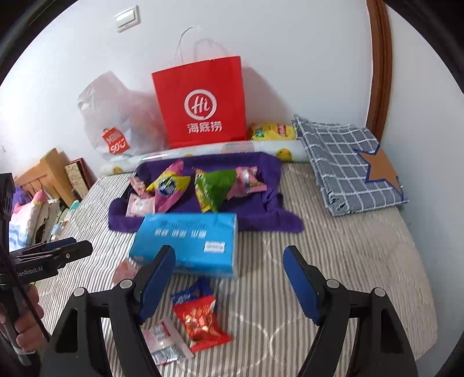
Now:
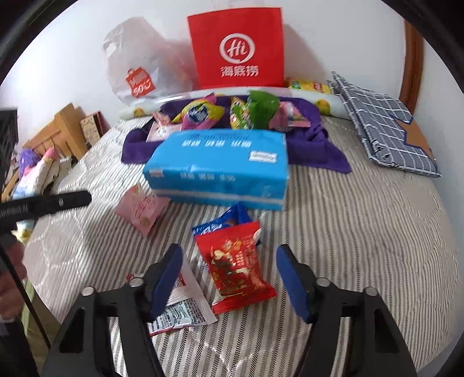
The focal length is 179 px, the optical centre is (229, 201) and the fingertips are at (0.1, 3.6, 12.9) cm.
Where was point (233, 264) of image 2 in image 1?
[197, 324]
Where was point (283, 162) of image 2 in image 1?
[229, 250]
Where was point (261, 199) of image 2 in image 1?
[218, 274]
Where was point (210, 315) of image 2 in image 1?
[189, 353]
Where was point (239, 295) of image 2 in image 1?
[205, 341]
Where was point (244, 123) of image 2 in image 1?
[205, 196]
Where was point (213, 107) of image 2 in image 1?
[179, 179]
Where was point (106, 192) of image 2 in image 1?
[100, 259]
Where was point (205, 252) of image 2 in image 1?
[180, 316]
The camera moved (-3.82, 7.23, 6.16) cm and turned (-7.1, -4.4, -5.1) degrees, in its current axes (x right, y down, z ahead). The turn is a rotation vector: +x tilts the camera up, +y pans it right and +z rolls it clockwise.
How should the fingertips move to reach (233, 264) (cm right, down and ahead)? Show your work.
Same point in image 1: (197, 324)
Lens distortion: too large to triangulate
Depth by eye: about 13.3 cm
Right of the camera: about 0.3 cm
Down from the camera: about 4.9 cm
Offset = (right, down, depth) - fingertips = (0.3, 4.9, 13.3) - (0.1, 3.6, 12.9) = (0.2, 1.3, 0.4) cm
Between the fingers? maybe
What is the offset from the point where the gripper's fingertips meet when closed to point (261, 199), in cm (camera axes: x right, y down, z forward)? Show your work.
Same point in image 1: (218, 274)
Lens distortion: too large to triangulate
Depth by eye: about 18.2 cm
Right of the camera = (x - centre x) * depth / focal length = (261 - 229) * 18.2 / 179 = 3.3 cm
Down from the camera = (y - centre y) * depth / focal length = (199 - 201) * 18.2 / 179 = -0.2 cm
Offset = (right, down, depth) - fingertips = (3.3, -0.2, 18.2) - (0.1, 3.6, 12.9) = (3.2, -3.8, 5.3) cm
Between the fingers? no
